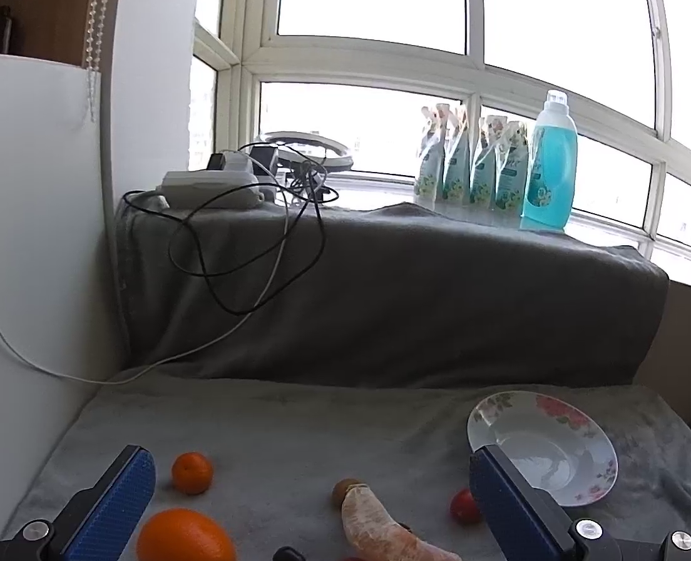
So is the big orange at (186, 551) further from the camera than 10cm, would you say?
yes
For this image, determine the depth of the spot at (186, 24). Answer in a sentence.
The camera sees the spot at (186, 24) at a depth of 54.1cm.
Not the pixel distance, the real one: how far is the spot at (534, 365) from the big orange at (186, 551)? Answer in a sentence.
The spot at (534, 365) and the big orange at (186, 551) are 48.5cm apart.
